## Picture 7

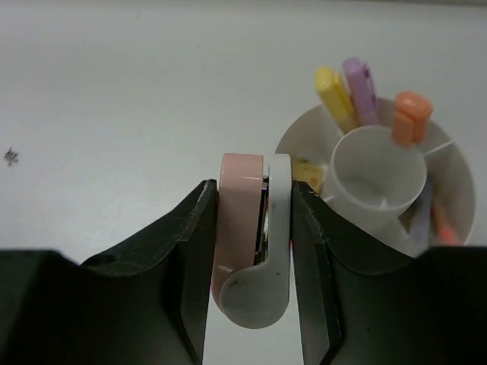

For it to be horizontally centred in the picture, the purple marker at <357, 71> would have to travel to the left.
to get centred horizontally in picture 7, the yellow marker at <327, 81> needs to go left.
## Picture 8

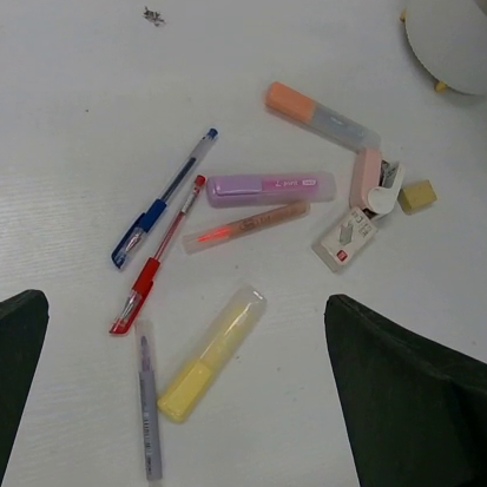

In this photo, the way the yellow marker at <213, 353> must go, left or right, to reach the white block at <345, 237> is right.
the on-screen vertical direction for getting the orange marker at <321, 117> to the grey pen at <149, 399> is down
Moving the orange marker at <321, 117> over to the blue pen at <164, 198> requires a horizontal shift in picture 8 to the left.
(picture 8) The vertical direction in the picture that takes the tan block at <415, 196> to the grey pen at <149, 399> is down.
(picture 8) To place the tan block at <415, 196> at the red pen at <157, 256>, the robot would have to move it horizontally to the left in the image.
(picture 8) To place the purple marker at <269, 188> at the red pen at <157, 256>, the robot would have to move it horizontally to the left in the image.
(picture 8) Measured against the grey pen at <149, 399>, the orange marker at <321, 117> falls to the right in the image.
